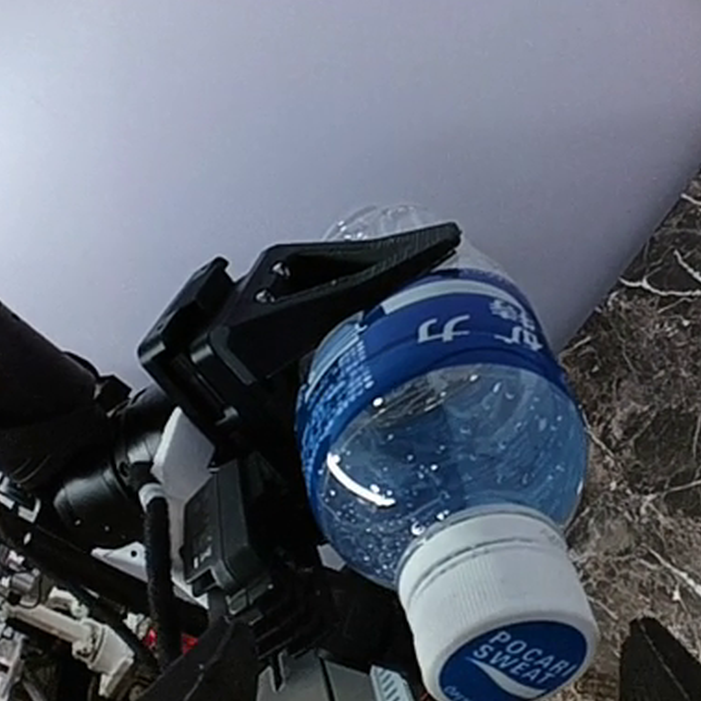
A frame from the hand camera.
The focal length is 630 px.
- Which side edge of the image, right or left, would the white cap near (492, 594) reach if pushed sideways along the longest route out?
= left
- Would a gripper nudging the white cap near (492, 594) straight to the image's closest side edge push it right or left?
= right
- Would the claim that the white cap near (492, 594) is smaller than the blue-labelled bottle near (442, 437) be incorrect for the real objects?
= no
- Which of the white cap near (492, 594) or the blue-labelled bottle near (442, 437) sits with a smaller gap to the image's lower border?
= the white cap
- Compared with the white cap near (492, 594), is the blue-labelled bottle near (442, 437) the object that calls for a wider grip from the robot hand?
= yes
